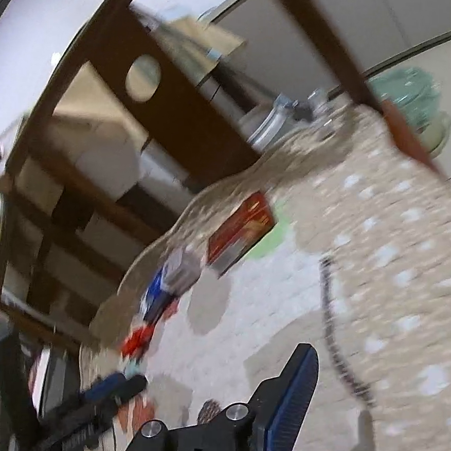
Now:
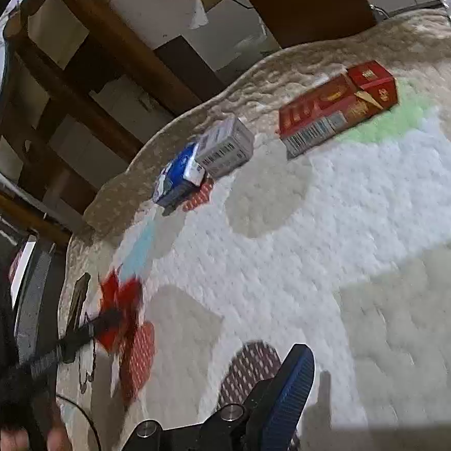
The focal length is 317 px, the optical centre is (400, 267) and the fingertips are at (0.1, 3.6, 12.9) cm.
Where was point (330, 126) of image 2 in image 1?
[237, 249]
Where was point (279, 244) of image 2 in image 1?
[217, 336]
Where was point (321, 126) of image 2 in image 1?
[231, 251]
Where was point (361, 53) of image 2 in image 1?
[258, 180]
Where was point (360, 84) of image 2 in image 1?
[247, 217]
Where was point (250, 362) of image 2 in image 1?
[207, 412]
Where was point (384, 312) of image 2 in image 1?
[266, 369]
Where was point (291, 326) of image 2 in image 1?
[225, 387]
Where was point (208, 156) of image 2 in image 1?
[170, 279]
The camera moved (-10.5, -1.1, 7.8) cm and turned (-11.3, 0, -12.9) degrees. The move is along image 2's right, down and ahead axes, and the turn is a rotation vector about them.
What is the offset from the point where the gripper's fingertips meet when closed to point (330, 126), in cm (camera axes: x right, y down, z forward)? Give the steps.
In image 1: (237, 249)
Lens distortion: too large to triangulate
Estimated depth ≈ 20.6 cm
Right of the camera ≈ -5.0 cm
Down from the camera ≈ -10.0 cm
From the fingertips = (right, down, depth) - fingertips = (-5.0, -10.0, 20.6) - (0.1, 3.6, 12.9) = (-5.1, -13.6, 7.7) cm
Between the fingers? no
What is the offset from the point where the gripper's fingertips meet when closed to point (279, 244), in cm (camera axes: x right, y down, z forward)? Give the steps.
In image 1: (217, 336)
Lens distortion: too large to triangulate
Estimated depth ≈ 18.8 cm
Right of the camera ≈ -7.5 cm
Down from the camera ≈ -1.4 cm
From the fingertips = (right, down, depth) - fingertips = (-7.5, -1.4, 18.8) - (0.1, 3.6, 12.9) = (-7.6, -5.0, 5.9) cm
Between the fingers? no
